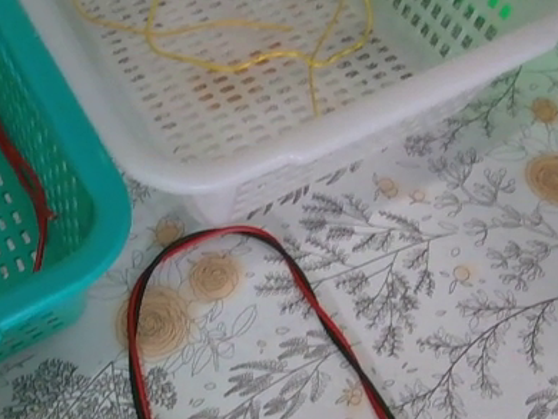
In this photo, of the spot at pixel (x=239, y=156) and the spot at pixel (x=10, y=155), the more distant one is the spot at pixel (x=10, y=155).
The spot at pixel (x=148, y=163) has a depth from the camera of 8.4 in.
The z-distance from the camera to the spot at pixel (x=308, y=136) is 8.9 in.
